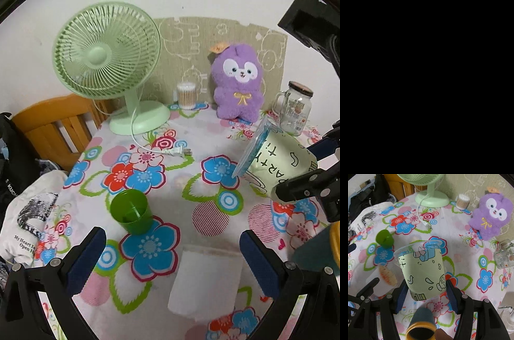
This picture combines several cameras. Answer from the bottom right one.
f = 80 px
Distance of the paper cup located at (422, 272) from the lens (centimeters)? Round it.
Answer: 8 centimeters
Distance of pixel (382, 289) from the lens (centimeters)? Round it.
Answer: 15 centimeters
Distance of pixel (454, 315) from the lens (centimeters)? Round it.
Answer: 19 centimeters
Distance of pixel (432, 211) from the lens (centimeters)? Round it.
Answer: 30 centimeters
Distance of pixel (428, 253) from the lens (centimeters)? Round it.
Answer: 9 centimeters
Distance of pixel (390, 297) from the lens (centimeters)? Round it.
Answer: 7 centimeters
